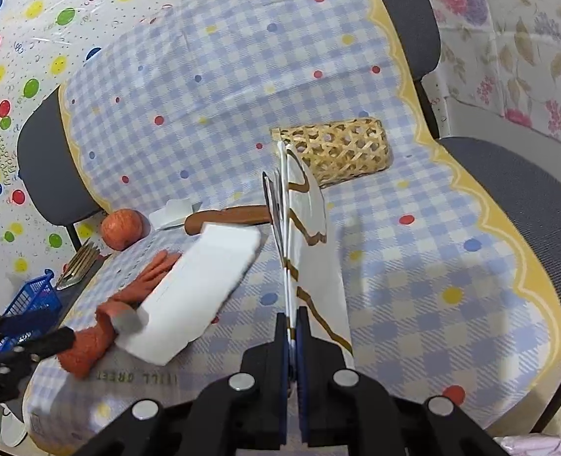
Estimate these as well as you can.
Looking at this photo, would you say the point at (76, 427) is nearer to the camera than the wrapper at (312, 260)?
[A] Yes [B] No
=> [B]
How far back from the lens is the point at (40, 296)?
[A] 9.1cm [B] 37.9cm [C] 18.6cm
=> [B]
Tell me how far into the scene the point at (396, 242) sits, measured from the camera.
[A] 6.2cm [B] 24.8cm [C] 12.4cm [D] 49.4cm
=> [B]
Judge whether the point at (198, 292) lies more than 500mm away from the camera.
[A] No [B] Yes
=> [A]
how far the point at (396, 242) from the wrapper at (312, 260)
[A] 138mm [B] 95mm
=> [A]
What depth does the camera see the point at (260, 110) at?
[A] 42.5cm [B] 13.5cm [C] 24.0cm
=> [A]
